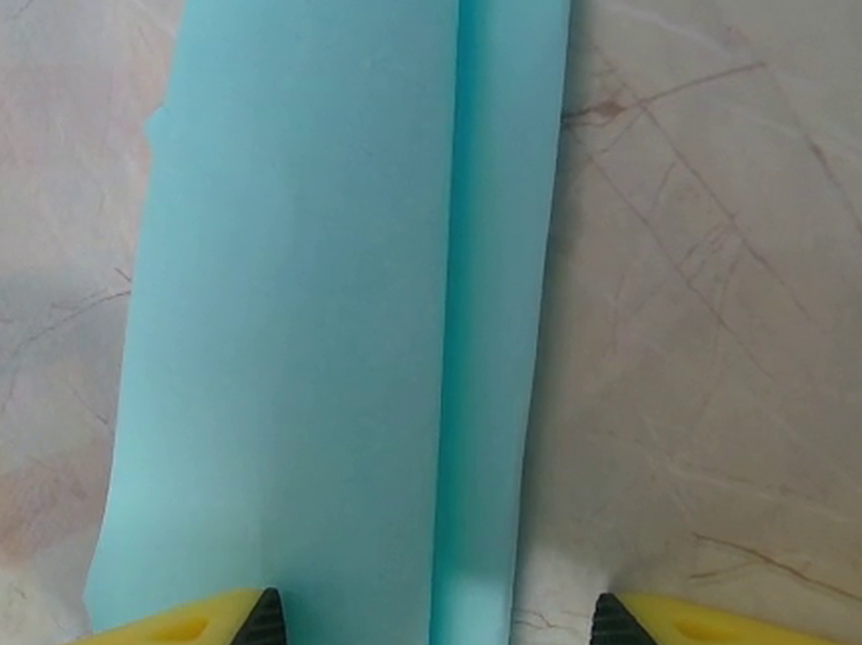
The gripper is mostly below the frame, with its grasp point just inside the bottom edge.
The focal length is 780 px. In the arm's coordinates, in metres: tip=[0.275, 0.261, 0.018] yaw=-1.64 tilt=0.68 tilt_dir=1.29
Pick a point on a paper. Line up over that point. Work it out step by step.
Paper: at (279, 399)
Where the gripper would land: (453, 617)
Gap right in the image ≈ -0.018 m
Gap up in the image ≈ 0.028 m
Image right, in the arm's axes = (cos(yaw), sin(yaw)) = (cos(-1.64), sin(-1.64)) = (-0.069, -0.998)
Image up, in the arm's axes = (-sin(yaw), cos(yaw)) = (0.998, -0.069)
Move = gap right × image right + gap up × image up = -0.018 × (-0.069, -0.998) + 0.028 × (0.998, -0.069) = (0.029, 0.016) m
Target = tip + move = (0.275, 0.261) + (0.029, 0.016) = (0.304, 0.277) m
Length of the move = √(0.029² + 0.016²) = 0.033 m
Lined up already (within 0.02 m)? 0.033 ≥ 0.02, so no
